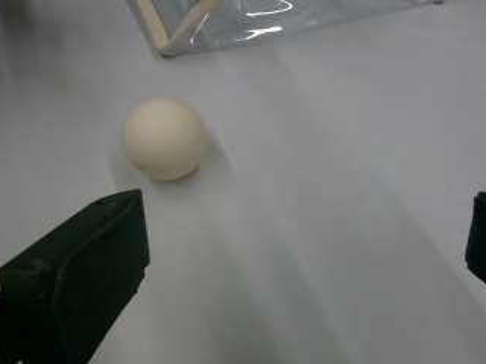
Looking through the camera, the ball at column 164, row 138 is about 14.4 centimeters away.
The span of the ball at column 164, row 138 from edge to edge is 3.8 centimeters.
